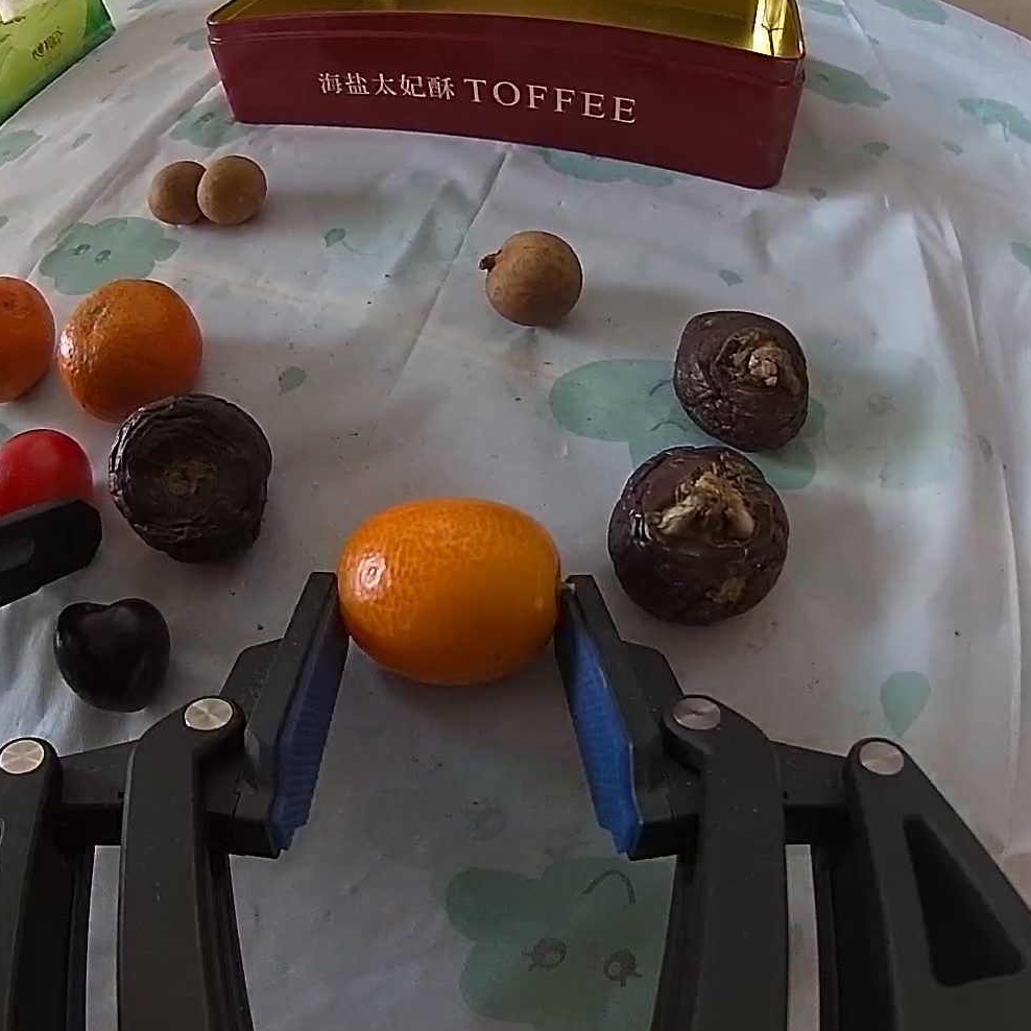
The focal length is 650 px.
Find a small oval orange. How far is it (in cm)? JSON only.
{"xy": [451, 592], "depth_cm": 10.1}
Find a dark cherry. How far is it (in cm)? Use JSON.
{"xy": [112, 651], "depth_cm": 11.3}
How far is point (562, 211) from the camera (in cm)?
19.5
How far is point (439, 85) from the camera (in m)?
0.208
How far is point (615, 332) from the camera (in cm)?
16.6
